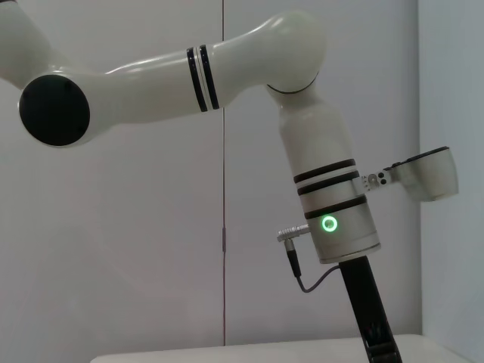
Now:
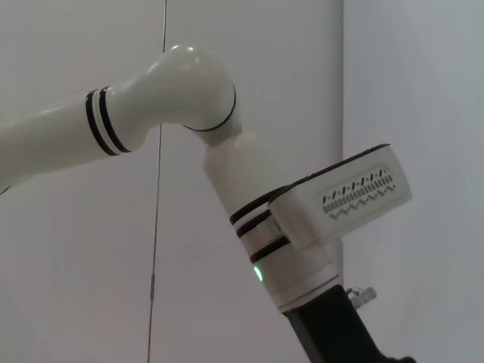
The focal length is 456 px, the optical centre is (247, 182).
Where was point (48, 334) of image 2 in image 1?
[130, 284]
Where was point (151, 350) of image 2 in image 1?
[226, 299]
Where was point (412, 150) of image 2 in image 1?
out of view
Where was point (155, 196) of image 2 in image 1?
[222, 150]
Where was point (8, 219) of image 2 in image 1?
[86, 178]
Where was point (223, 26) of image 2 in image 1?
out of view
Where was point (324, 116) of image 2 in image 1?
[397, 55]
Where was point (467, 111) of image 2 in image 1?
out of view
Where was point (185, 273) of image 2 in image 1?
[255, 226]
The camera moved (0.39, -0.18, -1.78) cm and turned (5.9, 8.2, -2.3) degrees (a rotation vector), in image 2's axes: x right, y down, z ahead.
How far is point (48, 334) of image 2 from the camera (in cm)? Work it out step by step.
In image 1: (130, 284)
Lens distortion: small
Corrected for the turn = (130, 284) rotated by (-5.9, -8.2, 2.3) degrees = (47, 335)
Disparity in x = 47 - 48 = -1 px, too small to triangulate
Depth by eye ≈ 77.0 cm
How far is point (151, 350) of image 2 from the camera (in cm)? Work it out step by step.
In image 1: (226, 299)
Lens distortion: small
Corrected for the turn = (226, 299) rotated by (-5.9, -8.2, 2.3) degrees = (152, 351)
Disparity in x = 152 - 151 = 1 px, too small to triangulate
Depth by eye ≈ 81.2 cm
